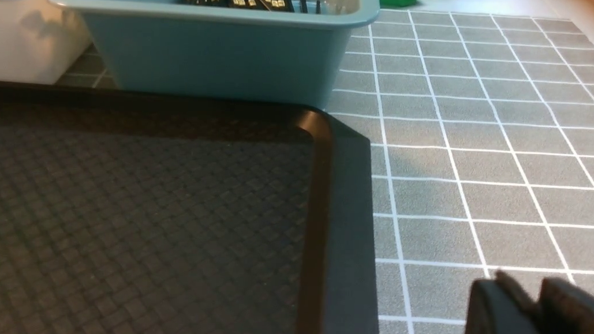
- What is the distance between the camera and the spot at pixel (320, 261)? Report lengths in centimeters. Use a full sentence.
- The camera is separated from the spot at pixel (320, 261) by 26.9 centimeters.
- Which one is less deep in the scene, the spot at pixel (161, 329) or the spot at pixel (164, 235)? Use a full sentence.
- Checking the spot at pixel (161, 329) against the spot at pixel (164, 235), the one with less depth is the spot at pixel (161, 329).
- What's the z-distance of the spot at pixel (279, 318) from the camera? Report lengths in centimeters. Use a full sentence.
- The spot at pixel (279, 318) is at a depth of 27.0 centimeters.
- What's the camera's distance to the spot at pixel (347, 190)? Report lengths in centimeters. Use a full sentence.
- The spot at pixel (347, 190) is at a depth of 31.0 centimeters.
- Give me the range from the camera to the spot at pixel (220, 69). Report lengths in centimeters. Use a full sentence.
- Relative to the camera, the spot at pixel (220, 69) sits at a depth of 39.9 centimeters.
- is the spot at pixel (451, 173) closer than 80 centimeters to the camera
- yes
